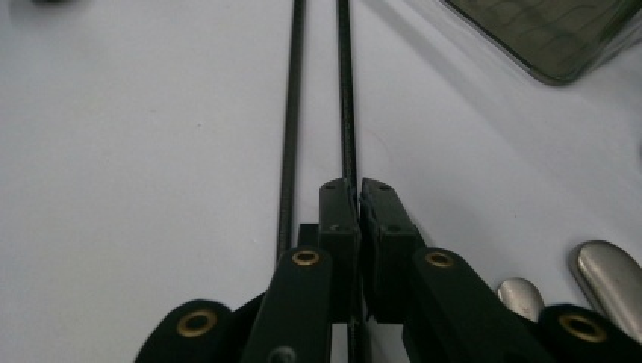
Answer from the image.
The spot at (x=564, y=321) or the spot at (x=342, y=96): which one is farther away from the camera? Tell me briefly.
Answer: The spot at (x=342, y=96), it's more distant.
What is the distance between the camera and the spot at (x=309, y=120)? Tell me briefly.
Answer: Roughly 13.4 centimeters from the viewpoint.
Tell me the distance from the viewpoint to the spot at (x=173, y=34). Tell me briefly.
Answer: I'd estimate 16.2 centimeters.
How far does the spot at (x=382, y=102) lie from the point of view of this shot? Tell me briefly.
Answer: It's roughly 13.5 centimeters from the lens.
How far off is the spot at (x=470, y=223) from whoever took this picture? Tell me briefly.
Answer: It's roughly 11.0 centimeters from the lens.
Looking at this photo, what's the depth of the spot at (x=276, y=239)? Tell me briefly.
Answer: About 11.1 centimeters from the camera.
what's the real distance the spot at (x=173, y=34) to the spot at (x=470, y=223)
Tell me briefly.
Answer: Roughly 15.9 centimeters in a straight line.
